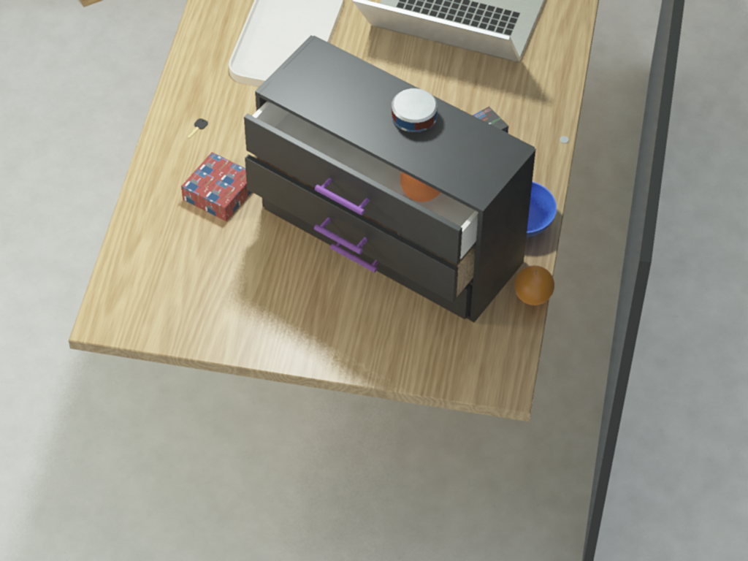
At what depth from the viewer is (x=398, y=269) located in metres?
3.652

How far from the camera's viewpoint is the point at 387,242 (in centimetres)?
361.1

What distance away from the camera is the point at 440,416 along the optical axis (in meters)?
4.389

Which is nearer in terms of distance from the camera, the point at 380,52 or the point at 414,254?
the point at 414,254

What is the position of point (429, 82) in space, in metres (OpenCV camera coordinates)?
(0.118, -0.422, 4.125)

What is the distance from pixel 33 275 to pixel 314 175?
124.5 cm

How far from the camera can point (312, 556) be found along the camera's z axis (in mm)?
4167

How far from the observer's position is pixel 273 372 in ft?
12.036

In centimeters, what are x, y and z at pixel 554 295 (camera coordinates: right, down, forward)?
(42.9, 3.6, 459.8)

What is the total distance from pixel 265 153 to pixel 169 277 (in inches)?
13.22

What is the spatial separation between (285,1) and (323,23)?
0.110m

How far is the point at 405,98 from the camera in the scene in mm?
3588

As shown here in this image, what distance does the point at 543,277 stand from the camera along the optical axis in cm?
372.2

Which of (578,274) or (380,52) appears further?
(578,274)

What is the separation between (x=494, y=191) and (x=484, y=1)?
0.886m

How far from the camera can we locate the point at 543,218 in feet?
12.752

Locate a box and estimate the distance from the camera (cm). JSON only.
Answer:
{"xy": [216, 186], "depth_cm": 388.9}

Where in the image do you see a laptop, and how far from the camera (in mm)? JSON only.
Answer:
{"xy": [463, 12], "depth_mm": 4237}
